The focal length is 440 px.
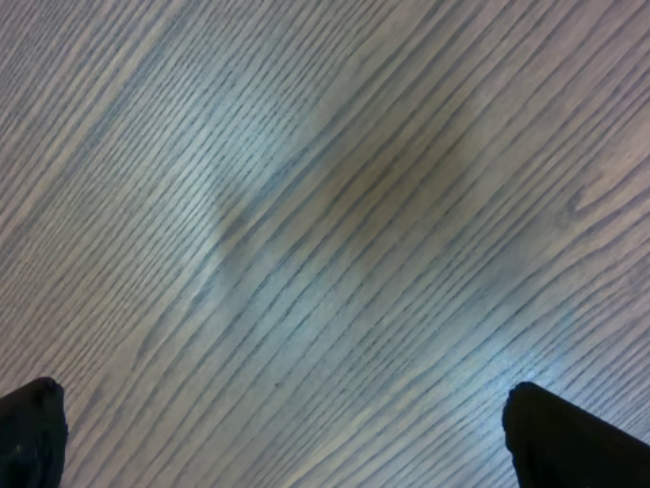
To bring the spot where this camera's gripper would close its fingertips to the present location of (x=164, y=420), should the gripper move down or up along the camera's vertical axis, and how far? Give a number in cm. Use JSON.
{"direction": "down", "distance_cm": 6.8}

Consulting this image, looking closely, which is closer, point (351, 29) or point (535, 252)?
point (351, 29)

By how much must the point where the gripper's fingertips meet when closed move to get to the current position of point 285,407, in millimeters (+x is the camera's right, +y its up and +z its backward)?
(-16, -57, -152)

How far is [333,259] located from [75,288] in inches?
5.57

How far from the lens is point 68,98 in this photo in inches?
8.26

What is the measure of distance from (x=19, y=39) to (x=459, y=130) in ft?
0.722

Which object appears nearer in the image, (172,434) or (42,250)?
(42,250)

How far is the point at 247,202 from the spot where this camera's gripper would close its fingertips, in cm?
14.3

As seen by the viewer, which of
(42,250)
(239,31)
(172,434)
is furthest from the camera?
(172,434)

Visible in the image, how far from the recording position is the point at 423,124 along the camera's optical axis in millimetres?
216

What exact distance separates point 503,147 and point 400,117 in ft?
0.172

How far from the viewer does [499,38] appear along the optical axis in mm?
209

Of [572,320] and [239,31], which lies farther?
[572,320]

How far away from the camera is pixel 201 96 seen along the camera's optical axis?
0.693ft

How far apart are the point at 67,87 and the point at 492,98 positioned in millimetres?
208

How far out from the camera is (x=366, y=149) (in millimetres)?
218

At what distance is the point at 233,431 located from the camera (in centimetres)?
24.9

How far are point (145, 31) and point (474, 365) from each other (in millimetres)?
239

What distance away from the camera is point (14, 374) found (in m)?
0.241

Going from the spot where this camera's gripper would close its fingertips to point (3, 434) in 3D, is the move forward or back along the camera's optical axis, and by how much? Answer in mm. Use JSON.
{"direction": "back", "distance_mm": 26}

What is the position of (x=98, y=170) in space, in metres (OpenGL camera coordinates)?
(-0.116, 0.038, -0.217)

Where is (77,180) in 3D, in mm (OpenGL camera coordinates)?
(-128, 33, -218)

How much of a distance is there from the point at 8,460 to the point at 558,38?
0.251m

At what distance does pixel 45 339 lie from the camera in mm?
236

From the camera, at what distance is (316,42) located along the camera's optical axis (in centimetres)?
20.7

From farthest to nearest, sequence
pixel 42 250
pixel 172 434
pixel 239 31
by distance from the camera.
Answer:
pixel 172 434 → pixel 42 250 → pixel 239 31

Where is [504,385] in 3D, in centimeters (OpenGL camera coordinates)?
(9.7, -7.7, -24.5)
